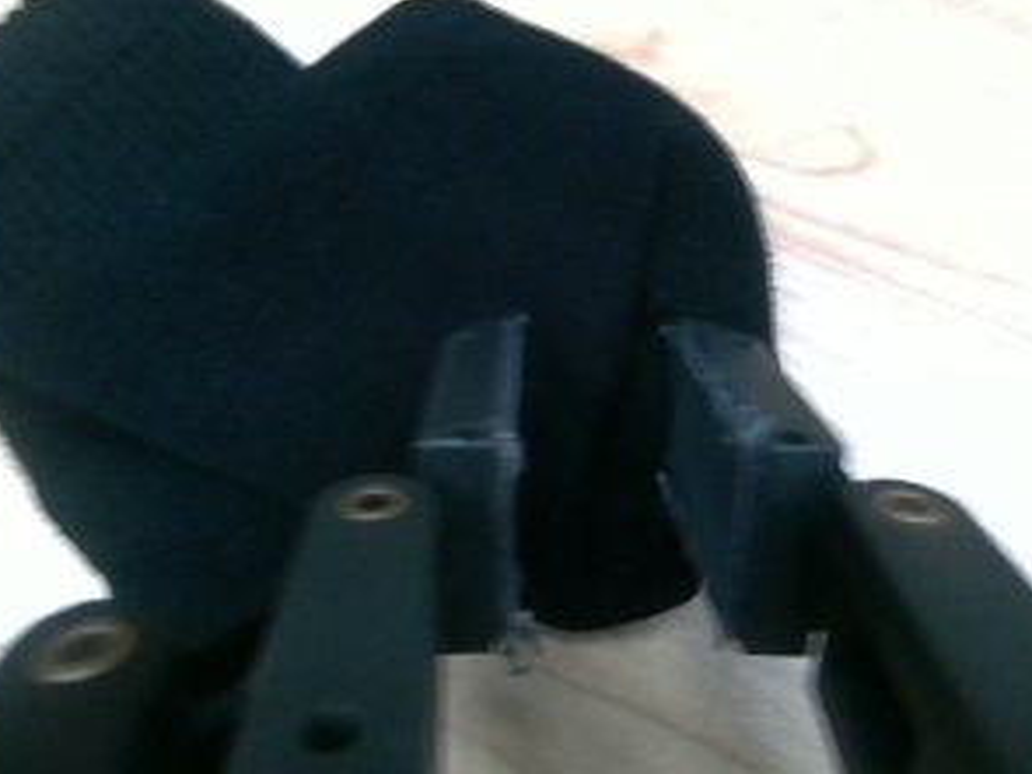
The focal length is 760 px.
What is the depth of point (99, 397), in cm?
9.6
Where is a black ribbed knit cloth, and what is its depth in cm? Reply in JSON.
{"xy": [183, 236], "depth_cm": 10.3}
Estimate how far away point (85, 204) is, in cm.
10.8
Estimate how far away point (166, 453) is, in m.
0.094
